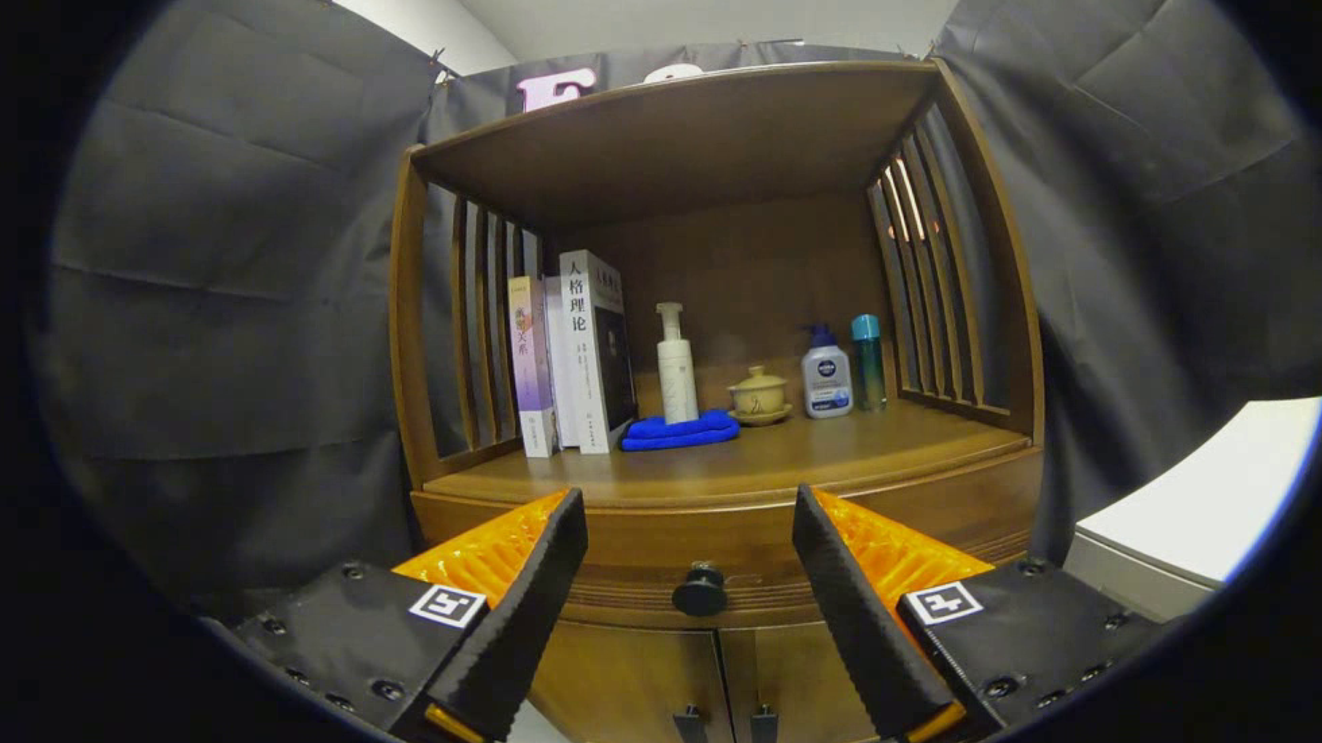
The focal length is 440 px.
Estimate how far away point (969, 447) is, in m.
0.277
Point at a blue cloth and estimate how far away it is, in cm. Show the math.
Position in the image: (653, 434)
Edge pixels: (624, 437), (738, 423)
Size in pixels = sqrt((738 - 624)^2 + (437 - 423)^2) = 115 px
Physical size: about 12.7 cm
Depth = focal length * physical size / size in pixels = 440 * 12.7 / 115 = 48.6 cm
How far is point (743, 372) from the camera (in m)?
0.638
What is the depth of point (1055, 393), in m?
0.707
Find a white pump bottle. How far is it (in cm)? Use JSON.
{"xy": [671, 351], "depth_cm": 55.2}
